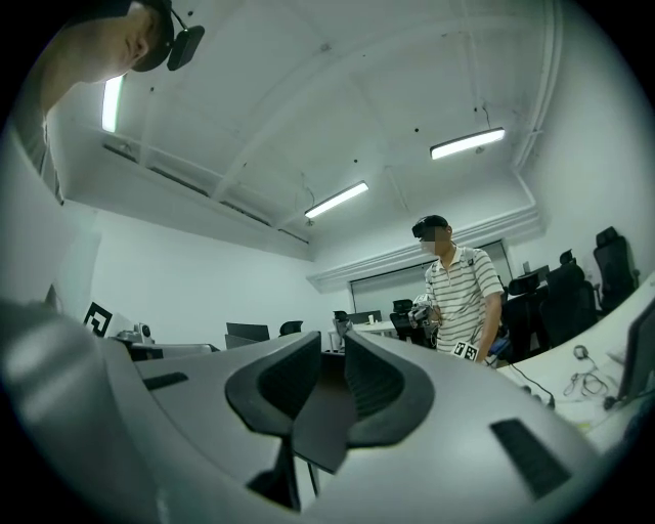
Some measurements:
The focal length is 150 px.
Along the camera's viewing axis, the striped shirt located at (463, 291) is 0.7 meters out.
Pixel (460, 169) has a depth from the camera of 2.3 meters.
The camera is separated from pixel (256, 166) by 2.2 meters.
